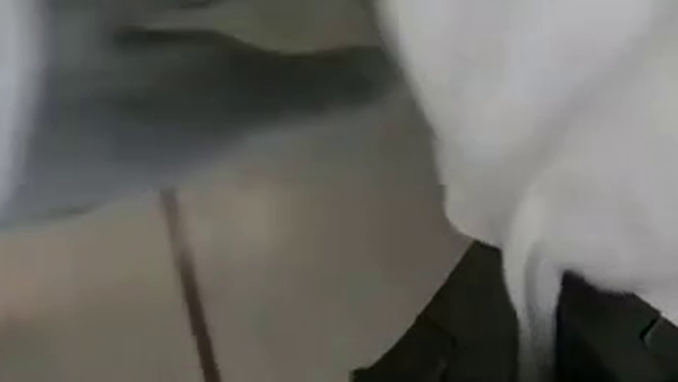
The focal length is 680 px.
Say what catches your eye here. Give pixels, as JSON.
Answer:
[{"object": "white garment", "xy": [523, 269]}]

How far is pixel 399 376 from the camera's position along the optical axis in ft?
0.207

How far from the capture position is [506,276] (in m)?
0.085

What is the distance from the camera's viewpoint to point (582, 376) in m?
0.069

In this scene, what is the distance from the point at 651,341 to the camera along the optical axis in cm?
6.6

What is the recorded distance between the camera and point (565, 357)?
0.245 ft

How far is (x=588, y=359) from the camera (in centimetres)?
6.6

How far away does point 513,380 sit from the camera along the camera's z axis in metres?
0.066

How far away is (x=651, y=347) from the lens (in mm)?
64

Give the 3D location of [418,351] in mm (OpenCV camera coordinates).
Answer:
(8, 16, 68)
